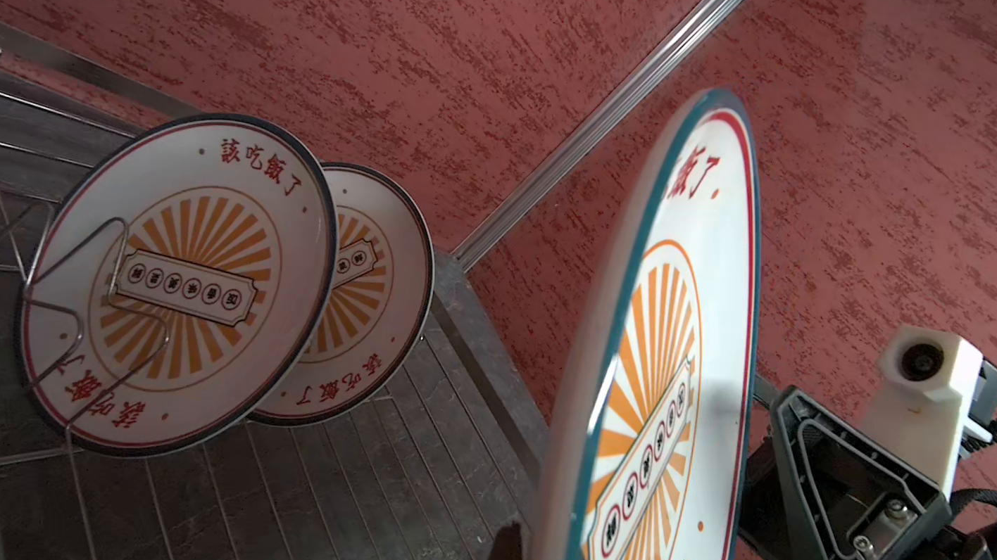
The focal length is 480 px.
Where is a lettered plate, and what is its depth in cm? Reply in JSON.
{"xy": [367, 331], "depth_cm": 33.4}
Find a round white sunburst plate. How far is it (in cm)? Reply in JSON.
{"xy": [217, 190], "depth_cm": 28.2}
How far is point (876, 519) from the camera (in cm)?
19.1
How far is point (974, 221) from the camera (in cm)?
60.4
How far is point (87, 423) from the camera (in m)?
0.24
